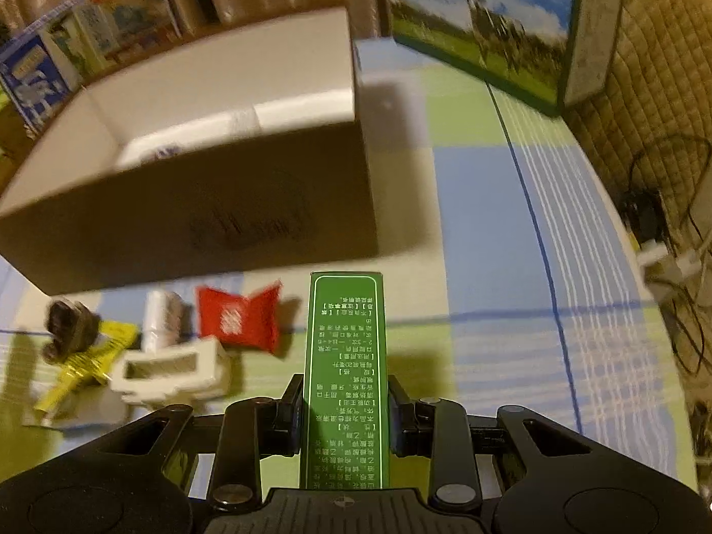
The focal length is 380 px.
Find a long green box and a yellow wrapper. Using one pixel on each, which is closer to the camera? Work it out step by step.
Long green box: pixel (345, 363), depth ≈ 12.4 cm
Yellow wrapper: pixel (84, 368), depth ≈ 22.1 cm
Compare the depths: 12.4 < 22.1
Closer to the camera: long green box
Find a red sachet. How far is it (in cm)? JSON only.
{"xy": [237, 319], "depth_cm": 23.7}
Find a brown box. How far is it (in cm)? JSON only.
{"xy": [192, 225], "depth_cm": 23.2}
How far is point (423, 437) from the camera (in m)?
0.095
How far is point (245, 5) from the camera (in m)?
1.075
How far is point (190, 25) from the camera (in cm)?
109.0
